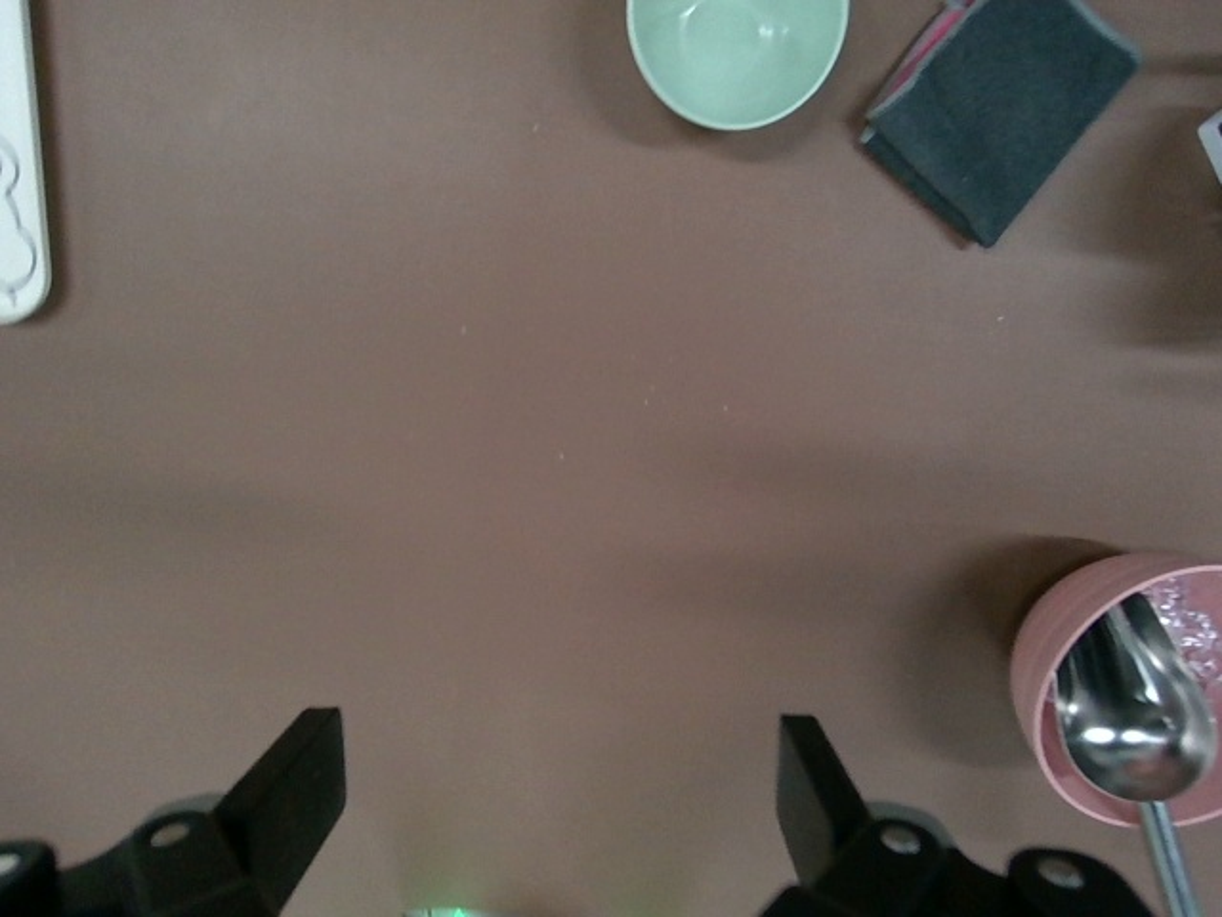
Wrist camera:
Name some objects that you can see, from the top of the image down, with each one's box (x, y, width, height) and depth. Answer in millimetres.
light green bowl: [626, 0, 224, 130]; 446 mm
dark green folded cloth: [861, 0, 279, 246]; 451 mm
pink cup: [1010, 554, 212, 271]; 491 mm
metal spoon: [1056, 594, 162, 323]; 511 mm

